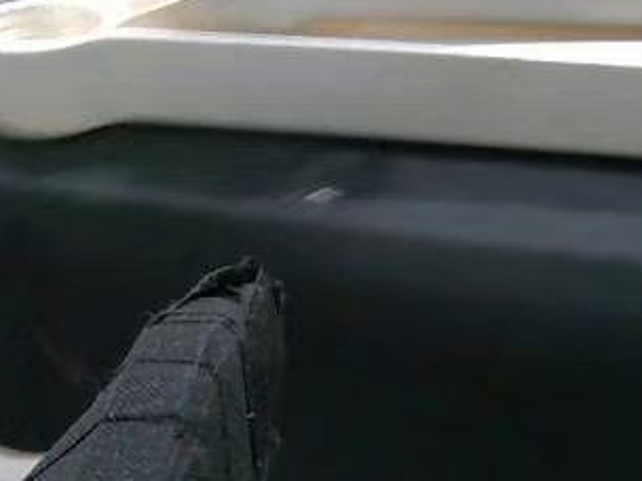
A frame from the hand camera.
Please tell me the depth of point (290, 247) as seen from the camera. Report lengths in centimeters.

The camera is 26.1 centimeters from point (290, 247).

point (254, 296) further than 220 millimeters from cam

no

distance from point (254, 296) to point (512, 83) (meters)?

~0.200 meters

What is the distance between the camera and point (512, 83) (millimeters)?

274 millimeters.

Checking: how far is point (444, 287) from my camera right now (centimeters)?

It's about 25.2 centimeters away.

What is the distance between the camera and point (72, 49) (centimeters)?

It's roughly 29.4 centimeters from the lens.

